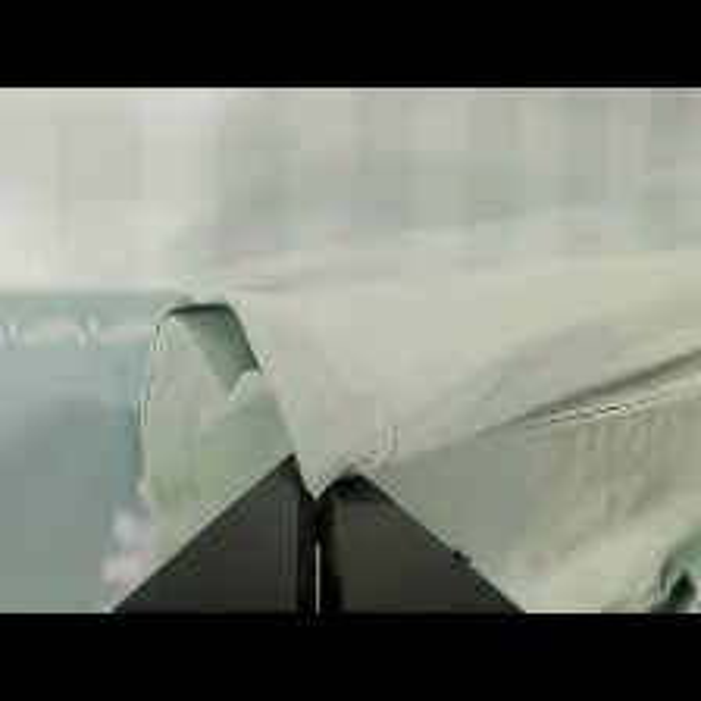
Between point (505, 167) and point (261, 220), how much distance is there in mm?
164

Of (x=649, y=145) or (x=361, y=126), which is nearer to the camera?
(x=361, y=126)

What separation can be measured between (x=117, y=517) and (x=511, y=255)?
0.903 feet

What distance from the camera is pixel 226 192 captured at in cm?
37.1

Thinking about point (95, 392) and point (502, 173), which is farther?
point (502, 173)

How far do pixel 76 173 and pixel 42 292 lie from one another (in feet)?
0.182

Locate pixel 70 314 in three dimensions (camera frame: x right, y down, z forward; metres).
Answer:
(-0.115, -0.022, 0.339)

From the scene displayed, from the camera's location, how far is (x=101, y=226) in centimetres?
34.3

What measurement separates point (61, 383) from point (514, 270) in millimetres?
274

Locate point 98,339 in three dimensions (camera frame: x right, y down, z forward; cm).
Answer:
(-10.5, -1.1, 34.5)

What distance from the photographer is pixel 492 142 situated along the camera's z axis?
445 mm

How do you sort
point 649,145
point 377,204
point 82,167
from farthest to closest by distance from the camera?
1. point 649,145
2. point 377,204
3. point 82,167

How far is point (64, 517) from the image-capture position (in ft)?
1.124

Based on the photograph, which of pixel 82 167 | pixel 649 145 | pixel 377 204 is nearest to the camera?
pixel 82 167

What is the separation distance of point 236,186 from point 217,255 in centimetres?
3.6

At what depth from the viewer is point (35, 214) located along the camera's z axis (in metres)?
0.329

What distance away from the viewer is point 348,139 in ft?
1.312

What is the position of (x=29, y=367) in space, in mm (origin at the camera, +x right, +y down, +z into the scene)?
(-131, 2, 331)

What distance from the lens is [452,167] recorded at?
43.3 cm

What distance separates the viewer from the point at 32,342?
33.2cm

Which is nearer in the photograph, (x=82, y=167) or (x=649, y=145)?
(x=82, y=167)

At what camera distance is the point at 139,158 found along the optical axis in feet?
1.145

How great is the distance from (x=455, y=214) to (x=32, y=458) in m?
0.264
